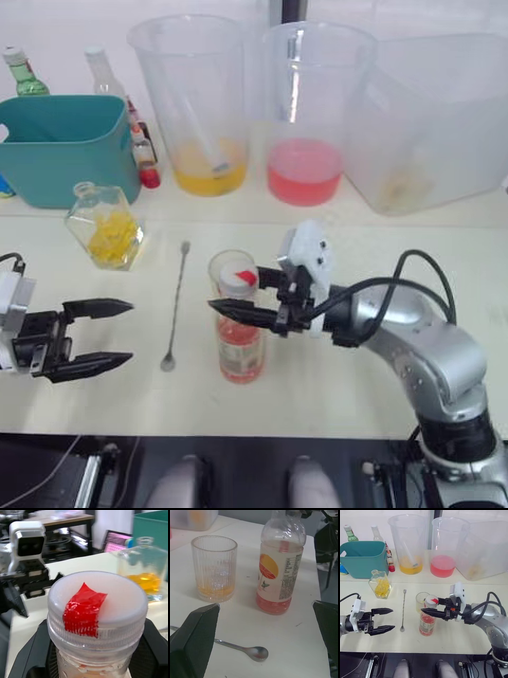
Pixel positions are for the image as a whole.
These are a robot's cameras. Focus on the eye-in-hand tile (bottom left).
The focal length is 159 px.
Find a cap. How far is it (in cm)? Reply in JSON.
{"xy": [97, 607], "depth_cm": 5.6}
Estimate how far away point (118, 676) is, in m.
0.07
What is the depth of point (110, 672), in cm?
6.6
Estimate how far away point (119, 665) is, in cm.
6.5
